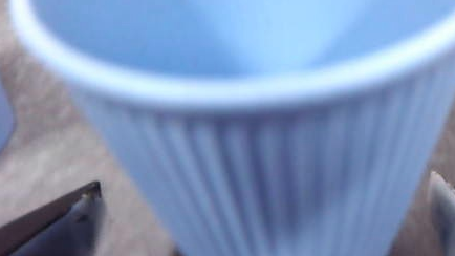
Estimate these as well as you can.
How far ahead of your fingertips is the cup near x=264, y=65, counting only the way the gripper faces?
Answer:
22mm.
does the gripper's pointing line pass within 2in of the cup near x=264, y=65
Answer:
Yep.
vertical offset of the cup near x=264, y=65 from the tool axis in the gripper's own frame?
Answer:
32mm up.
